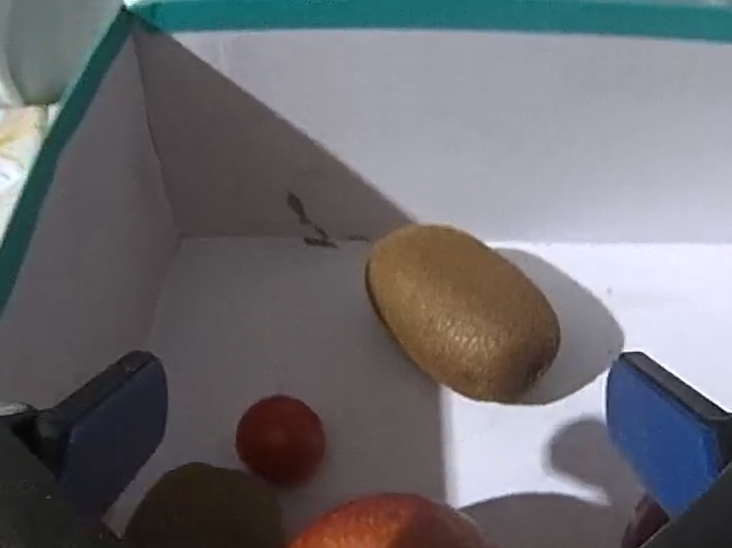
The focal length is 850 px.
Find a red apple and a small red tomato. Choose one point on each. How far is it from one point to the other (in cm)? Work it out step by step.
Red apple: at (377, 542), depth ≈ 17.9 cm
Small red tomato: at (276, 436), depth ≈ 24.0 cm
Offset across the image ≈ 3.0 cm
Depth offset = 24.0 - 17.9 = 6.1 cm
Distance = √(offset across the image² + depth offset²) = √(3.0² + 6.1²) = 6.8 cm
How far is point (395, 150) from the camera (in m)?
0.289
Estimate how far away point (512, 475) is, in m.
0.249
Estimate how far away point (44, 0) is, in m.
0.342
